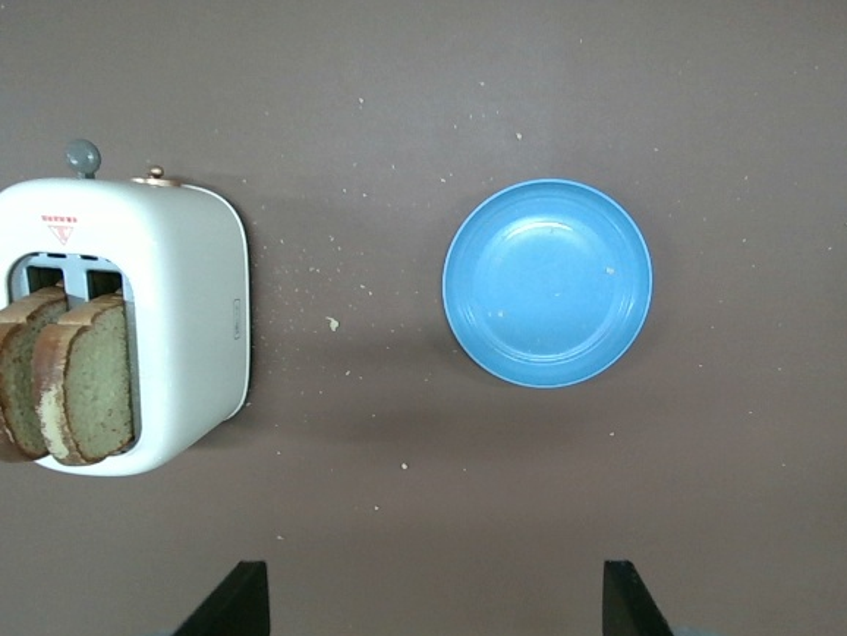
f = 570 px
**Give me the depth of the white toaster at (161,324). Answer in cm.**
41.0

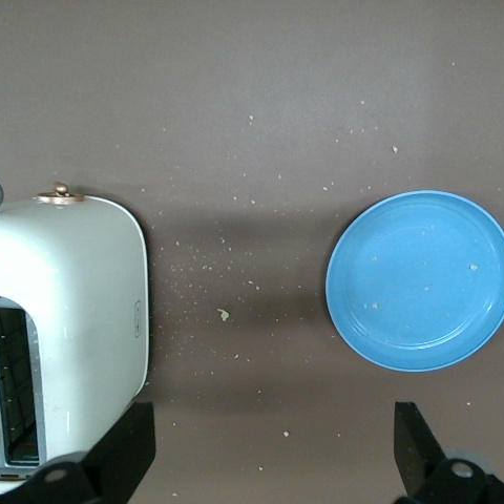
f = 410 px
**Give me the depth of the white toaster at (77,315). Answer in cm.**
29.5

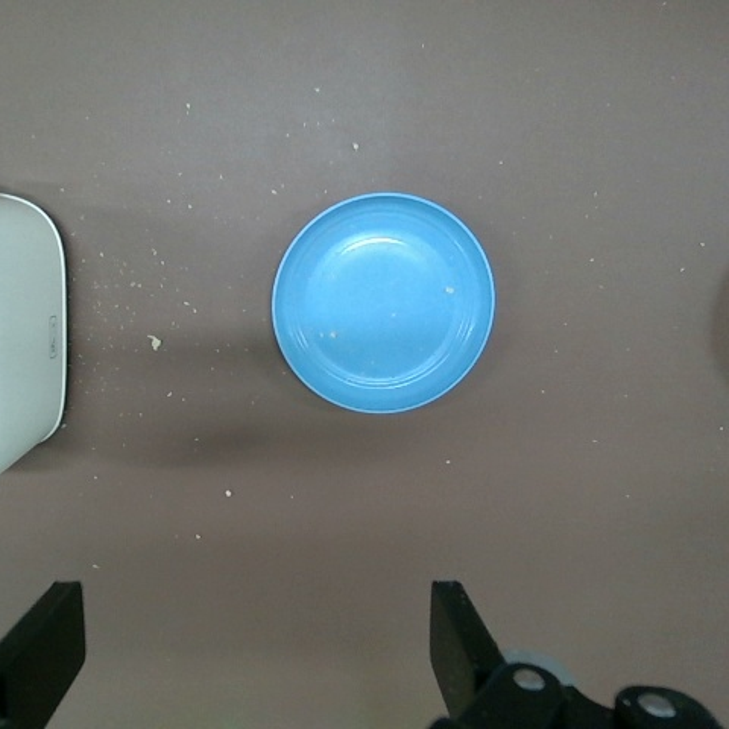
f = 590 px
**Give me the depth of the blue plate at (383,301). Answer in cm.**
54.2

